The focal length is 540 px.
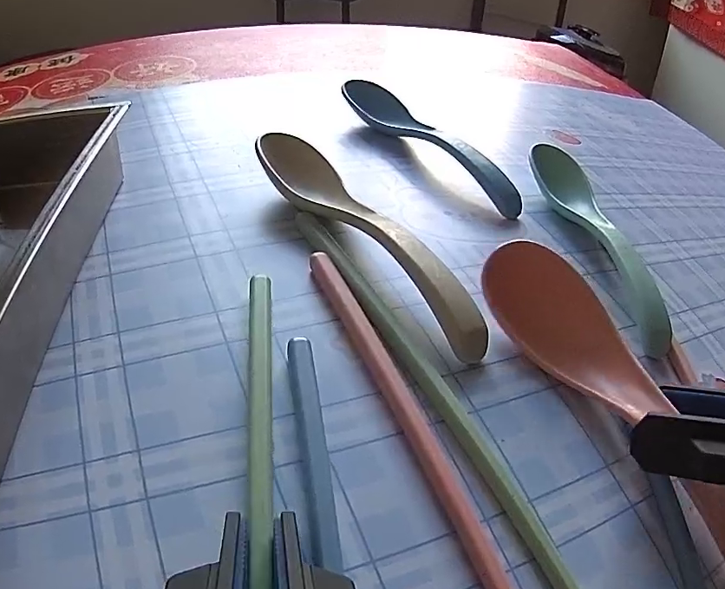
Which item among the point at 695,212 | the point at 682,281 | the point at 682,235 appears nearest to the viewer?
the point at 682,281

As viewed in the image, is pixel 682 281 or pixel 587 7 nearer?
pixel 682 281

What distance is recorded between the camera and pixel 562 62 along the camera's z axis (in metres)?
0.634

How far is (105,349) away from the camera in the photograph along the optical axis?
16.1 cm

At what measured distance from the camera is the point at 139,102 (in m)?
0.339

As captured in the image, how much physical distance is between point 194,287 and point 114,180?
81 millimetres

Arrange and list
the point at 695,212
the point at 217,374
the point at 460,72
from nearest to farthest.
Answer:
the point at 217,374
the point at 695,212
the point at 460,72

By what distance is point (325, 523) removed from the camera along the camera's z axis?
12.6cm

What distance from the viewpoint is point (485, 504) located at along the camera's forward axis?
0.454ft

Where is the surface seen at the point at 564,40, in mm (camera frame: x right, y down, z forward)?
(557, -682, 1234)

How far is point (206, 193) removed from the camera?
9.65 inches

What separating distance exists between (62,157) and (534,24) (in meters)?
1.681

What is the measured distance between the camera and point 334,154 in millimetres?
292

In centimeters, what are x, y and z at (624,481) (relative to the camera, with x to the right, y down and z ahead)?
(8.8, 5.5, 15.1)

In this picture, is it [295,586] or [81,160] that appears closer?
[295,586]

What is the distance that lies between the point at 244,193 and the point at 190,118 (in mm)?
109

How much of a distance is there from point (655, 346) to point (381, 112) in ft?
0.690

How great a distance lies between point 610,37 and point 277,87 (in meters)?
1.790

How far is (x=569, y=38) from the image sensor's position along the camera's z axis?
122.7 centimetres

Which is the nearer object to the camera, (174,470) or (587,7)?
(174,470)

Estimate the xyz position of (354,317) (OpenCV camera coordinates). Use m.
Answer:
(-0.003, 0.008, 0.181)

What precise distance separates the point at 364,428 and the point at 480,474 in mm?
37

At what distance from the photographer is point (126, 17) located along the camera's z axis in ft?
3.406
